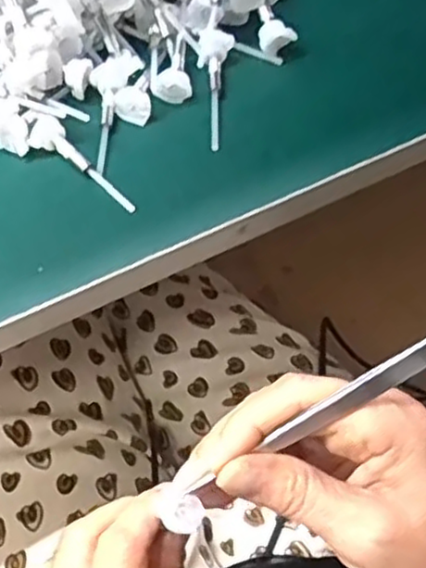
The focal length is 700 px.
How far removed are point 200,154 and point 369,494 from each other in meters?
0.187

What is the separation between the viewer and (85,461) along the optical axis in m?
0.449

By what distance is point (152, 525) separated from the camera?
26.5cm

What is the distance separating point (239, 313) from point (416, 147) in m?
0.222

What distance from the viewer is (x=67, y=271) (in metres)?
0.319

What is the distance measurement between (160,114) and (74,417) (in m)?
0.207

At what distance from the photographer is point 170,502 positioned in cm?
27.1

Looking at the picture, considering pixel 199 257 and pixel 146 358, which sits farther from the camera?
pixel 146 358

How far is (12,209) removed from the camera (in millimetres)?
336

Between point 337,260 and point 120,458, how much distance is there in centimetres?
75.9

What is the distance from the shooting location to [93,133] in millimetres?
361

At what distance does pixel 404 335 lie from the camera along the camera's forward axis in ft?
3.734

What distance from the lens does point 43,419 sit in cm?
44.8

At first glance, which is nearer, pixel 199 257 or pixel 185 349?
pixel 199 257

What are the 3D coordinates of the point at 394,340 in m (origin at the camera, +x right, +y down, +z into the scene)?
(0.284, 0.092, 1.136)

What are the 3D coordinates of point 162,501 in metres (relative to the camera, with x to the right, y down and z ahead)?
(-0.020, 0.087, 0.272)

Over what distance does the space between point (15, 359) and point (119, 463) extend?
0.101m

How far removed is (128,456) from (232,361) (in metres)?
0.103

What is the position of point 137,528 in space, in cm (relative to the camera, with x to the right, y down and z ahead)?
(-2.9, 9.4, 26.0)

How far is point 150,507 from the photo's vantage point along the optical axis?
27.0cm
